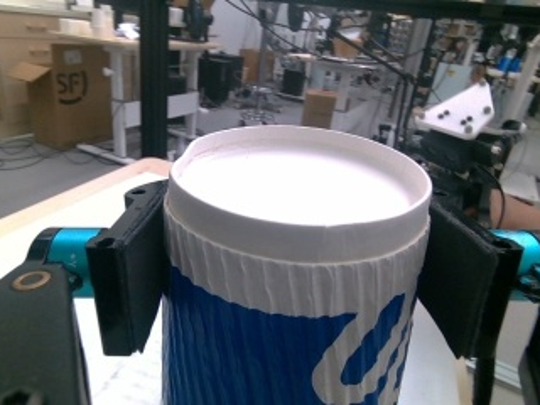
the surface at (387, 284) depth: 3 inches
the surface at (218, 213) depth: 3 inches
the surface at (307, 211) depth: 3 inches
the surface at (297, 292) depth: 3 inches
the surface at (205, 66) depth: 163 inches
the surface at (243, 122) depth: 142 inches
